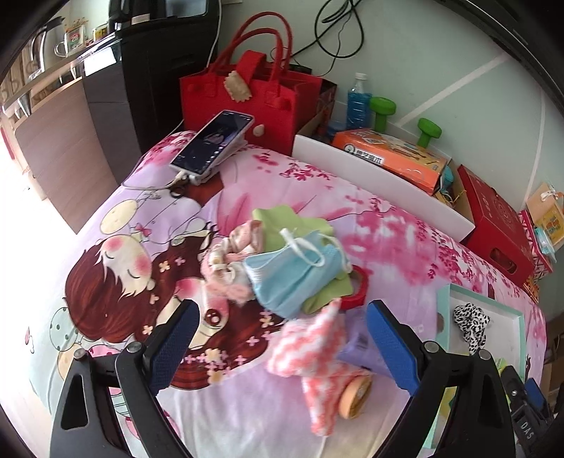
[request] Compare the depth of pixel (x=433, y=185) and pixel (x=344, y=282); which is closer to the camera?
[reply] pixel (x=344, y=282)
[request] Could you estimate how far pixel (x=226, y=271) is from the camera, in meters? Leave out the unit.
[reply] 0.208
[request] How far does pixel (x=170, y=201) lie from the point of view of this shot, in meters? Leave out the unit.
[reply] 0.278
[request] How much is the distance from pixel (x=170, y=201) to pixel (x=369, y=132), in meters? Leave out the unit.
[reply] 0.457
